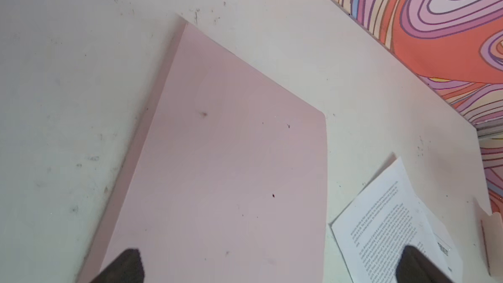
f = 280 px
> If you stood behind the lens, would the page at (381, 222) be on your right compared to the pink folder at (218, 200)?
Yes.
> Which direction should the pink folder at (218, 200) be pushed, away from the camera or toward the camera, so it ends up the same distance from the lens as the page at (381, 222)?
Away from the camera.
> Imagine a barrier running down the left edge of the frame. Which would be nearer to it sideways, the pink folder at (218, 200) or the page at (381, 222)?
The pink folder.
